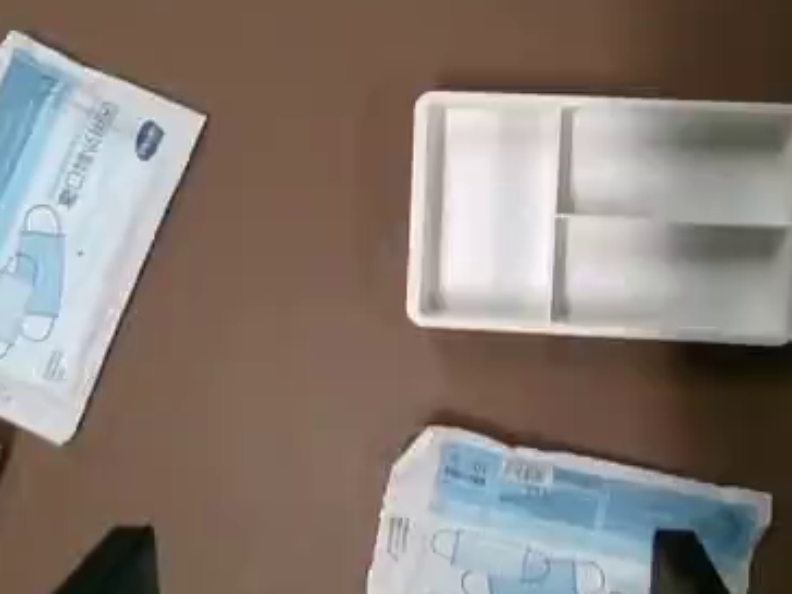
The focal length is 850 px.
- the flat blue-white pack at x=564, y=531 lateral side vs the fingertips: Right
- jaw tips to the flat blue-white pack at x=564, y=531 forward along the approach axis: 37 cm
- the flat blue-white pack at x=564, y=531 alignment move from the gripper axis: 7 cm to the right, 17 cm down
